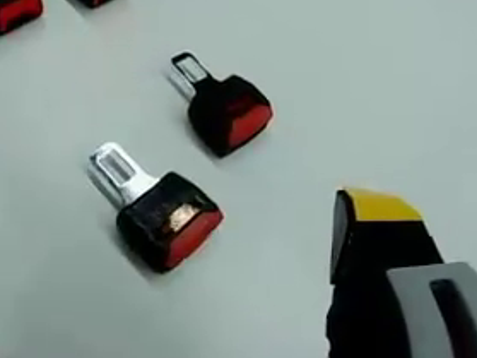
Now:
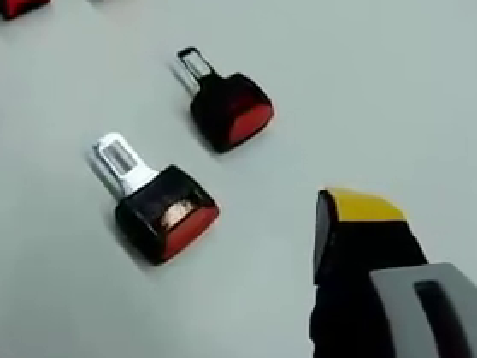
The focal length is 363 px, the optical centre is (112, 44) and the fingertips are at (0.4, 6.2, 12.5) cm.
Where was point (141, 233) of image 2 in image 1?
[143, 242]
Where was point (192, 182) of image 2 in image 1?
[193, 188]
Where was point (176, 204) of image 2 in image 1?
[178, 211]
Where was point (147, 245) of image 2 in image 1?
[151, 254]
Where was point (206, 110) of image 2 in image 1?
[203, 114]
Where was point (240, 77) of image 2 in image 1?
[236, 79]
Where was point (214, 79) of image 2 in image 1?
[210, 83]
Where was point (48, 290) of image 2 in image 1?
[53, 302]
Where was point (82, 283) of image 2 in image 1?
[87, 294]
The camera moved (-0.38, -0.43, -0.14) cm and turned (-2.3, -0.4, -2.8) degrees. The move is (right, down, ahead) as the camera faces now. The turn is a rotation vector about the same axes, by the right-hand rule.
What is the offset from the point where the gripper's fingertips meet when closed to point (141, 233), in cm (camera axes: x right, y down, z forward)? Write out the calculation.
In image 1: (143, 242)
Lens distortion: too large to triangulate
Depth ≈ 19.4 cm
Right of the camera ≈ 1.7 cm
Down from the camera ≈ 11.2 cm
From the fingertips = (right, down, depth) - fingertips = (1.7, 11.2, 19.4) - (0.4, 6.2, 12.5) = (1.3, 5.0, 6.9) cm
If I closed now, would that point be between the fingertips? no
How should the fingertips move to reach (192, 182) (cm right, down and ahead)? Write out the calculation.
In image 1: (193, 188)
Lens distortion: too large to triangulate
Depth ≈ 20.9 cm
Right of the camera ≈ 5.0 cm
Down from the camera ≈ 8.5 cm
From the fingertips = (right, down, depth) - fingertips = (5.0, 8.5, 20.9) - (0.4, 6.2, 12.5) = (4.6, 2.3, 8.4) cm
If I closed now, would that point be between the fingertips? no
